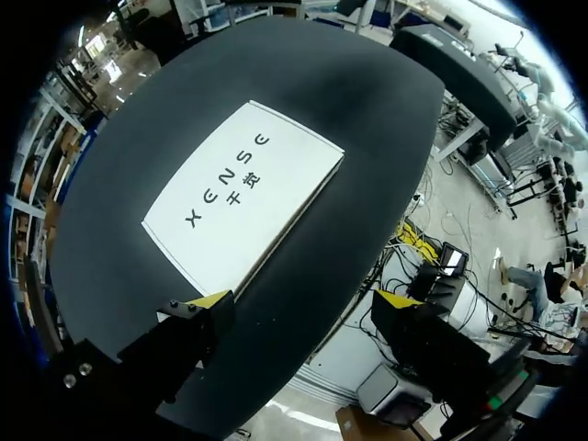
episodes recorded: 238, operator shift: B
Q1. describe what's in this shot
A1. A fisheye view of a cluttered workshop, with a white box printed with XENSE lying on a dark table and an open gripper with yellow-marked tips in front.

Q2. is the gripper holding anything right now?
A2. No, its fingers are open with nothing held between them.

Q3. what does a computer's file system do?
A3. It organizes how files are stored, named and found on a drive.

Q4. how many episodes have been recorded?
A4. 238 episodes have been recorded.

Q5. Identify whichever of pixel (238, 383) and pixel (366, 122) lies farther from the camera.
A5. pixel (366, 122)

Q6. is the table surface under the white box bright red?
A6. No, it's dark.

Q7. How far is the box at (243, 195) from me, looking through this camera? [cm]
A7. 17.2 centimetres

